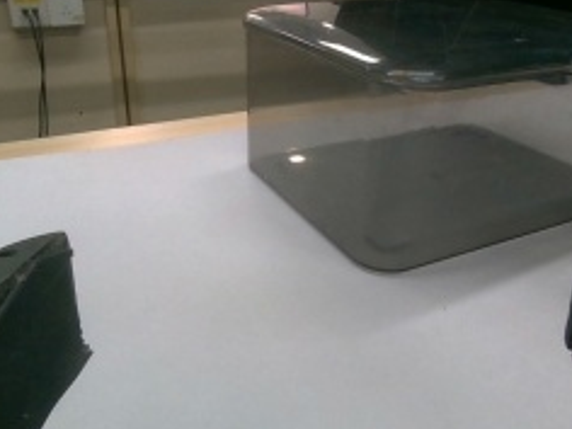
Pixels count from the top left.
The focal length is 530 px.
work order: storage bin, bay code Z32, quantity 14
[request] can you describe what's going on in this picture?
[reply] a see-through, smoky grey container with rounded corners sits on a plain white surface, with dark gripper fingers poking in at the left and right edges. behind it there's a pale wooden edge and a beige wall, with a socket and some dark cables at the top left.
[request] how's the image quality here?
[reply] it's a bit soft and grainy, with some bright glare on the shiny plastic.
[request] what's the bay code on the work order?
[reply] Z32
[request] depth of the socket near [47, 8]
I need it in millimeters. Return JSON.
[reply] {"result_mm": 1247}
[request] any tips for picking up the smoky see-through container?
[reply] grip it gently by its sides, since the smooth plastic could slip or get scratched.
